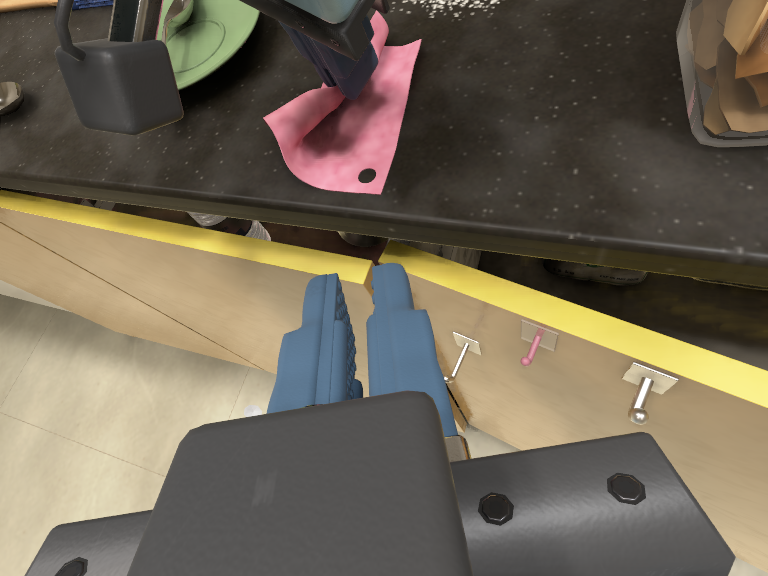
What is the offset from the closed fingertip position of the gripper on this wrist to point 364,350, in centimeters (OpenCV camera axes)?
(-1.3, 6.0, 32.9)

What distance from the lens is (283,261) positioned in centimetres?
32.6

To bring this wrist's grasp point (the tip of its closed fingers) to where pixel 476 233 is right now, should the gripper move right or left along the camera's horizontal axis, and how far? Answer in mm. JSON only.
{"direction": "right", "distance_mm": 54}

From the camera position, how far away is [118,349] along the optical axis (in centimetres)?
128.0

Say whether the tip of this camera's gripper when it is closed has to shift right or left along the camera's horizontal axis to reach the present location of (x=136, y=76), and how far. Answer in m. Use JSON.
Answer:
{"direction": "left", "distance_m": 0.064}

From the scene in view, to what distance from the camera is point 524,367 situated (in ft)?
1.17

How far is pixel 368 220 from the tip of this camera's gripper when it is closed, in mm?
110

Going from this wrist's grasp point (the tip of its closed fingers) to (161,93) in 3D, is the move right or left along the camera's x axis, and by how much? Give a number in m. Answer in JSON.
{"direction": "left", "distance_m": 0.062}

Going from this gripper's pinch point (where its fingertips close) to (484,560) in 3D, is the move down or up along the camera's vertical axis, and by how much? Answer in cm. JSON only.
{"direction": "down", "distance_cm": 2.9}

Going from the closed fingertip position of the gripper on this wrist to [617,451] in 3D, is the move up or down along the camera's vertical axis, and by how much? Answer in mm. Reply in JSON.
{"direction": "down", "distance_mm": 19}

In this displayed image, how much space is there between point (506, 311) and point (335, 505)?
241 millimetres

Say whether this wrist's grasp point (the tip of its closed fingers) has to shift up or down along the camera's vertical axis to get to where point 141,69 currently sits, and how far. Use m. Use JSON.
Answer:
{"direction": "up", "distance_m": 0.069}

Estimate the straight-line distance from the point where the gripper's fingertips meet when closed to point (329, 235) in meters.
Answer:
0.58

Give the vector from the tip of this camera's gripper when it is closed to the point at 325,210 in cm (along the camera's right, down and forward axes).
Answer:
(-2.6, -5.0, 10.8)

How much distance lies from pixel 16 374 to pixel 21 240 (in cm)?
104.9

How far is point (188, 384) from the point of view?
1176 millimetres

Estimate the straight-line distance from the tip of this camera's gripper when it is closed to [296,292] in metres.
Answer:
0.22

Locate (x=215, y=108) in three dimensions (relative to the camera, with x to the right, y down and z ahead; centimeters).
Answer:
(-11.9, -12.7, 32.9)

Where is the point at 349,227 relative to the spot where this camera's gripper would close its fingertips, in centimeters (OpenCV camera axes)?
(-1.3, -4.1, 11.5)

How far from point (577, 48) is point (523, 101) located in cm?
4.7
